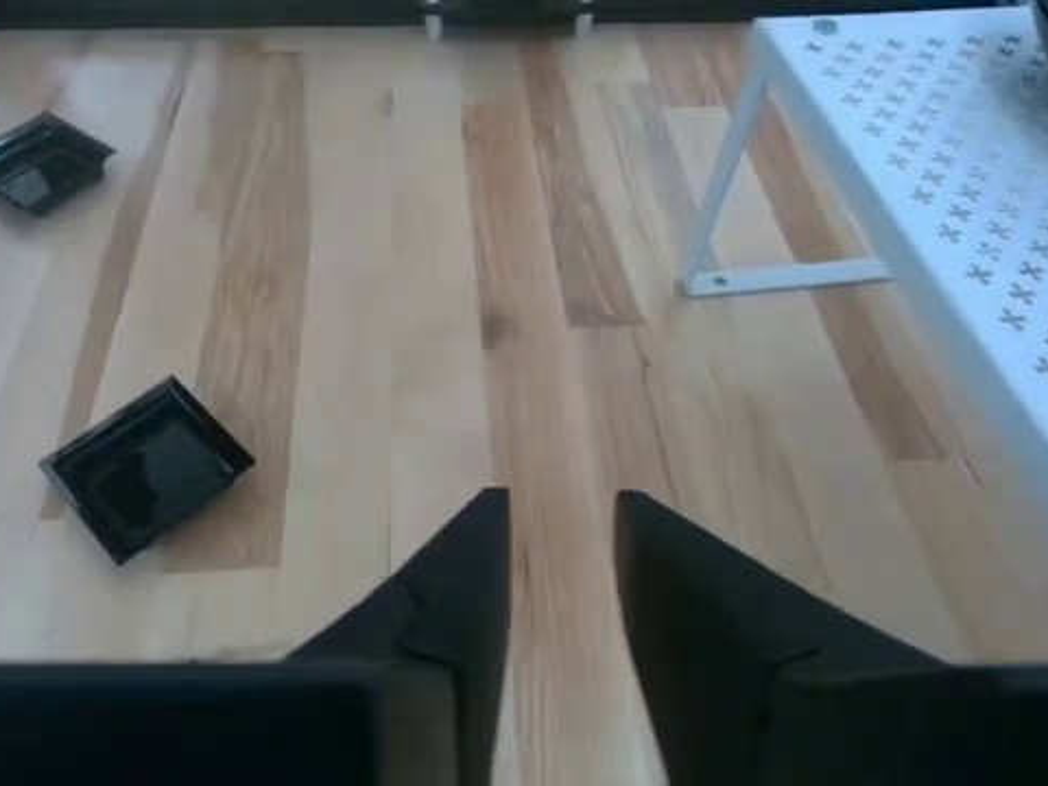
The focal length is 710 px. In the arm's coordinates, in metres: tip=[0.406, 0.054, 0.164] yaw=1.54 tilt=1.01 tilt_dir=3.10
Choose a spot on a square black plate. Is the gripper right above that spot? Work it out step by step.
Square black plate: pixel (158, 459)
Going straight down, the gripper lands at: (513, 751)
Gap right in the picture ≈ -0.148 m
Gap up in the picture ≈ 0.107 m
Picture right, in the arm's axes = (cos(yaw), sin(yaw)) = (cos(1.54), sin(1.54)) = (0.031, 1.000)
Picture up, in the arm's axes = (-sin(yaw), cos(yaw)) = (-1.000, 0.031)
Move = gap right * picture right + gap up * picture up = -0.148 * (0.031, 1.000) + 0.107 * (-1.000, 0.031) = (-0.112, -0.145) m
New position = tip + move = (0.406, 0.054) + (-0.112, -0.145) = (0.294, -0.091) m
Distance to move = sqrt((-0.112)^2 + (-0.145)^2) = 0.183 m
Lined up (within 0.02 m)? 0.183 >= 0.02, so no
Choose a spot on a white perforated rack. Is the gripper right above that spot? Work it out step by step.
White perforated rack: pixel (1027, 219)
Going straight down, the gripper lands at: (513, 751)
Gap right in the picture ≈ 0.144 m
Gap up in the picture ≈ 0.117 m
Picture right, in the arm's axes = (cos(yaw), sin(yaw)) = (cos(1.54), sin(1.54)) = (0.031, 1.000)
Picture up, in the arm's axes = (-sin(yaw), cos(yaw)) = (-1.000, 0.031)
Move = gap right * picture right + gap up * picture up = 0.144 * (0.031, 1.000) + 0.117 * (-1.000, 0.031) = (-0.113, 0.148) m
New position = tip + move = (0.406, 0.054) + (-0.113, 0.148) = (0.293, 0.202) m
Distance to move = sqrt((-0.113)^2 + 0.148^2) = 0.186 m
Lined up (within 0.02 m)? 0.186 >= 0.02, so no
